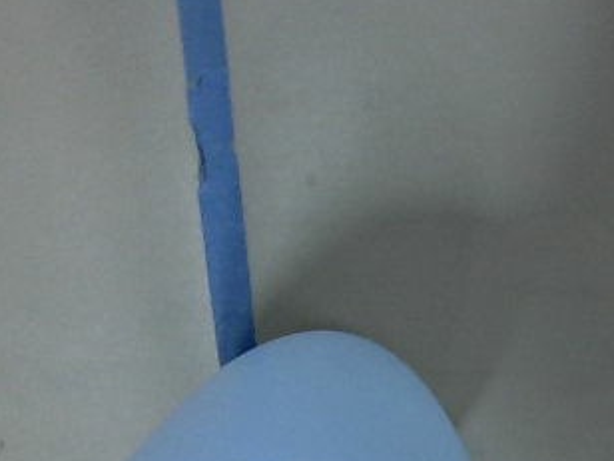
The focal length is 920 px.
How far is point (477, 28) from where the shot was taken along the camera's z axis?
21.1 centimetres

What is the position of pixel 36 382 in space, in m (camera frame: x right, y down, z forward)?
(-0.068, 0.039, 0.247)

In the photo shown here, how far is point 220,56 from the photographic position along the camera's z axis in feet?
0.733

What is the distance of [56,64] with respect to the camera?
0.756 ft

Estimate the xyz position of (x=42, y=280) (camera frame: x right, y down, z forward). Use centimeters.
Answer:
(-6.5, 1.3, 24.1)

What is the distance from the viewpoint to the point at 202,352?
23.8 cm

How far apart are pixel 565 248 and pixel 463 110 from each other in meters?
0.041

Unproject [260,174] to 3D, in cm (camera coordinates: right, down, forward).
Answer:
(-1.1, -1.3, 22.7)

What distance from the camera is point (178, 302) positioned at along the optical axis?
0.236 metres

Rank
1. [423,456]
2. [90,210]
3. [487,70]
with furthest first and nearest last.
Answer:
1. [90,210]
2. [487,70]
3. [423,456]

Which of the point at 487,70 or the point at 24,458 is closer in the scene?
the point at 487,70

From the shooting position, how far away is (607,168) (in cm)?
21.1

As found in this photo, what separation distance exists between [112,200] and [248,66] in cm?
4.7

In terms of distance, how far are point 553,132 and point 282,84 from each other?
0.064 m

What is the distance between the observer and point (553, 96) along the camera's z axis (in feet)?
0.691

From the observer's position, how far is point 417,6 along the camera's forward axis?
0.213m

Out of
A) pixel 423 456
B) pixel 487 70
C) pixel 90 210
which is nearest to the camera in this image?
pixel 423 456

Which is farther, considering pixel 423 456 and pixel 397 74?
pixel 397 74

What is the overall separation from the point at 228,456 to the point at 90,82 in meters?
0.119

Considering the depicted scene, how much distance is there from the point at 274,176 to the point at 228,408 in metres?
0.073

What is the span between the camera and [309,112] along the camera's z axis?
222 mm

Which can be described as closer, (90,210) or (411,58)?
(411,58)

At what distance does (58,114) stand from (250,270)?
0.057 meters
